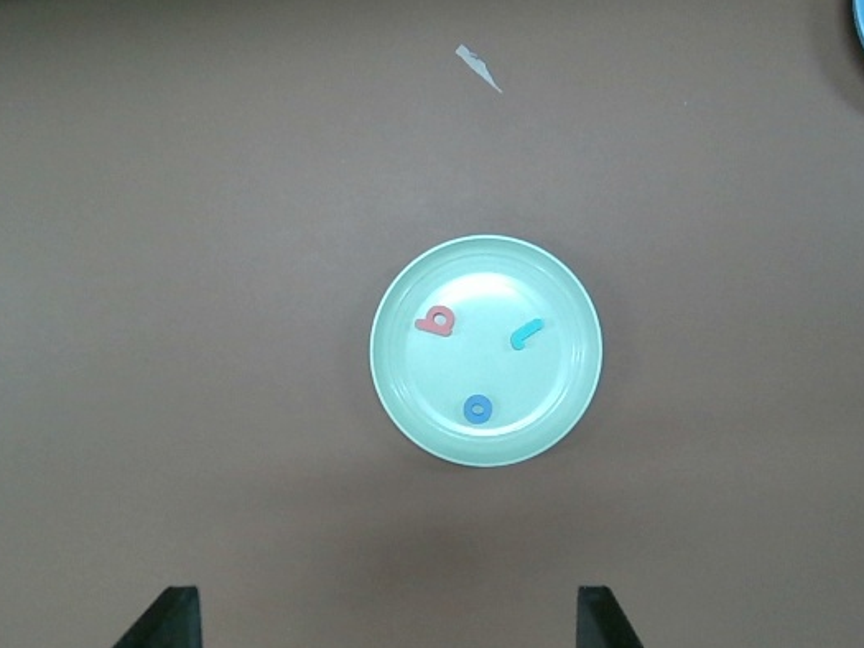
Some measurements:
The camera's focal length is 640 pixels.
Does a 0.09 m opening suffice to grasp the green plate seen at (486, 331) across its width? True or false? false
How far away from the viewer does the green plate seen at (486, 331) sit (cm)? 56.3 cm
